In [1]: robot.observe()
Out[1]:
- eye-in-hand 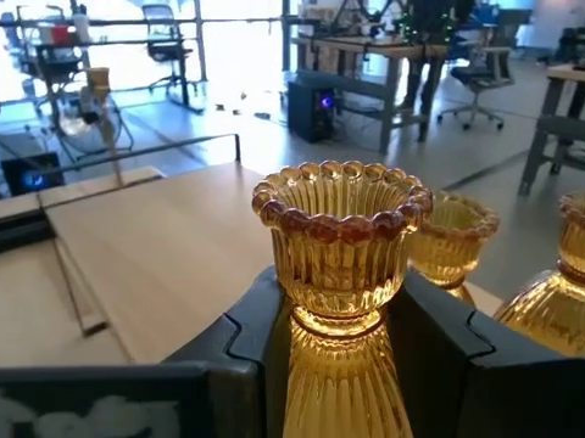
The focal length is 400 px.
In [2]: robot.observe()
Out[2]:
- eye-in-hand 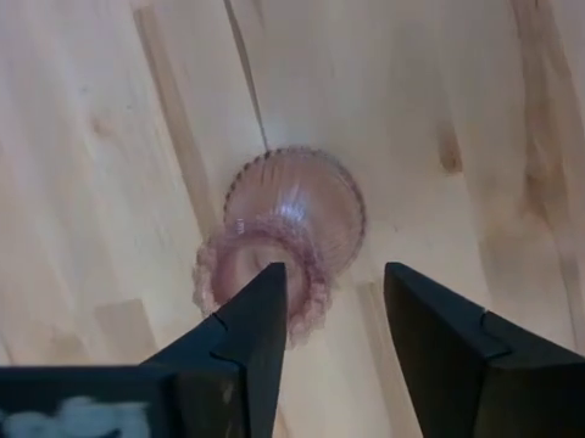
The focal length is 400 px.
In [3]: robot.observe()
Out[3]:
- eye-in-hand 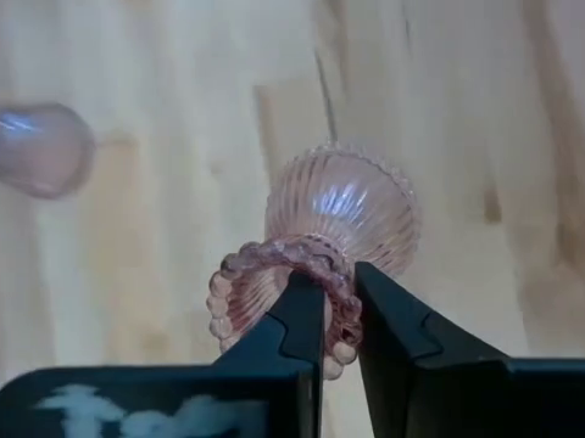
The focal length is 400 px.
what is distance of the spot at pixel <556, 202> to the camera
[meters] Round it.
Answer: 0.2
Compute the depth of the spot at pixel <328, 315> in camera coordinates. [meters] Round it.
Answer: 0.1
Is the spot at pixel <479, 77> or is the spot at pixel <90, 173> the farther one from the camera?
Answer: spot at pixel <90, 173>
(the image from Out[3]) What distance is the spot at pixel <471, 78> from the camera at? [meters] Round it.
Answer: 0.2
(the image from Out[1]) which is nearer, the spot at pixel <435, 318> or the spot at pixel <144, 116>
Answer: spot at pixel <435, 318>
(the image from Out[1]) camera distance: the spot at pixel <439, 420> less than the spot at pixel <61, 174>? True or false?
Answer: True
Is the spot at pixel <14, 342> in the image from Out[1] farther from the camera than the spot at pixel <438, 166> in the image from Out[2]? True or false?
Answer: True
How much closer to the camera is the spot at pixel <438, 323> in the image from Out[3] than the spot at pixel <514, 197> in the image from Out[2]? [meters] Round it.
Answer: 0.1
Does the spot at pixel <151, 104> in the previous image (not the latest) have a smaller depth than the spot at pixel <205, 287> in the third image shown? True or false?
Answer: True
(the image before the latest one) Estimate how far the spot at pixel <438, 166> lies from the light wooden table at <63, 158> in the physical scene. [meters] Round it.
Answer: 0.2
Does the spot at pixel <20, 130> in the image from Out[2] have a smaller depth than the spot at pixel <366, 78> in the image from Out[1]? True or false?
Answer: True
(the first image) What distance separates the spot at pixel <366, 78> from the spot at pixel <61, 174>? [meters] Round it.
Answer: 2.5
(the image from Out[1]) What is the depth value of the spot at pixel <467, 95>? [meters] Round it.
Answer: 4.4
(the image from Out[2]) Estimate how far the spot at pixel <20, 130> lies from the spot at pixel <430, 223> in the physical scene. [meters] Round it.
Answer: 0.2
